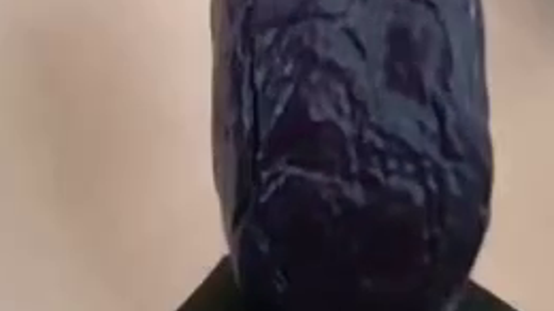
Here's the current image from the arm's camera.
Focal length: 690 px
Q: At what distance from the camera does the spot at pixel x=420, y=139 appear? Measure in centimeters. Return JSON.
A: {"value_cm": 6.9}
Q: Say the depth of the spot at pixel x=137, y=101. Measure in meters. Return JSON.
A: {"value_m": 0.171}
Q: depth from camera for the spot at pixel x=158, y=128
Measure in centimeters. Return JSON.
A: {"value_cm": 17.4}
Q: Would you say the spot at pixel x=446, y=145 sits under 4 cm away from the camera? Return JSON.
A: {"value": false}
